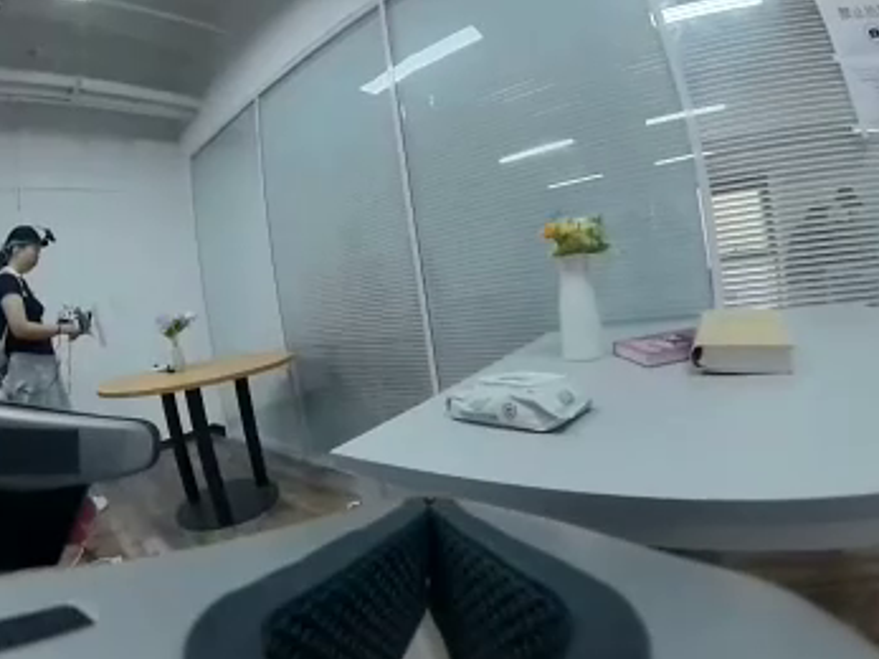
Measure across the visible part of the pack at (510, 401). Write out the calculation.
Physical size ≈ 20.4 cm
Edge pixels: (447, 401), (588, 401)
Size in pixels = 588 − 447 = 141 px
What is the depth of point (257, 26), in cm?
219.3
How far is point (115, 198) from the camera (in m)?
2.505
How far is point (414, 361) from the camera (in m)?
1.740
